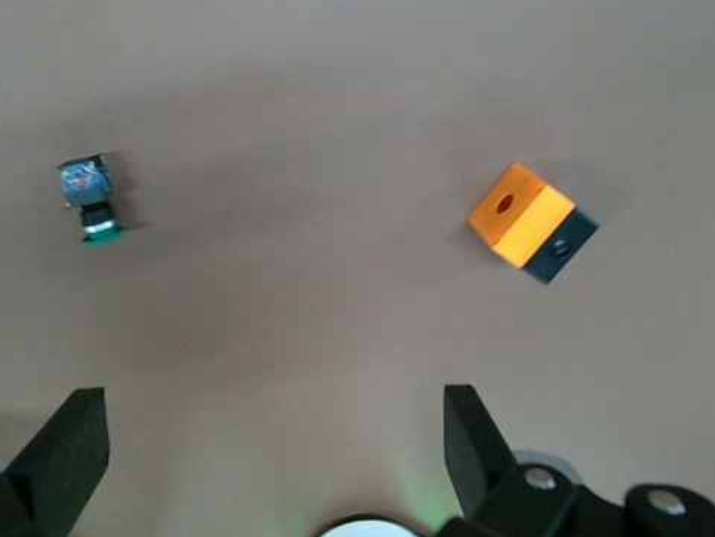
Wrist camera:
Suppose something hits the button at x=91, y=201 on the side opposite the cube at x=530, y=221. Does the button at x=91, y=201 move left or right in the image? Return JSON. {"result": "right"}
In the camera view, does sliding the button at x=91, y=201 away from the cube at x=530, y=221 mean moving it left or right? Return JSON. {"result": "left"}
